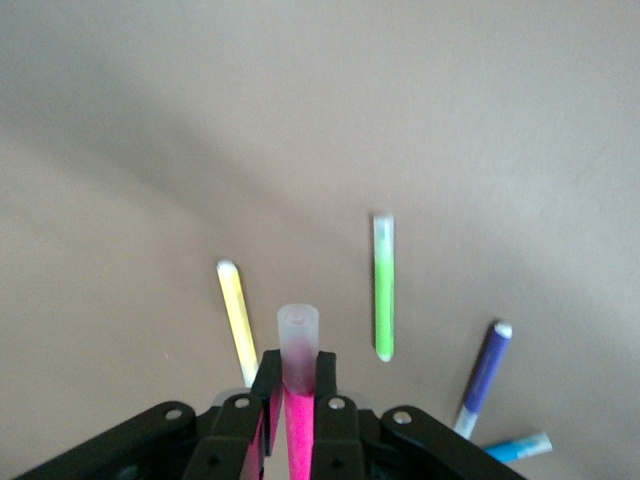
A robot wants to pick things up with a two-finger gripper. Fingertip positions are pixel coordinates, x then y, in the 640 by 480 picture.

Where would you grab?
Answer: [[362, 291], [405, 289]]

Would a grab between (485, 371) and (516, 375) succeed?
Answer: No

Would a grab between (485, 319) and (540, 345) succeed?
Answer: No

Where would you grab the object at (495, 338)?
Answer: [[465, 375], [496, 380]]

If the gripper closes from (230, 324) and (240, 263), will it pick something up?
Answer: No

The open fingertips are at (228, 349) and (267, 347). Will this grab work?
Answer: Yes

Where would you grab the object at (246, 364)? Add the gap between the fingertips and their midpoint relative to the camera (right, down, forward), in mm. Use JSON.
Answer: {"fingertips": [[222, 325], [262, 322]], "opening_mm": 36, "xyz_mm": [-71, 70, 343]}

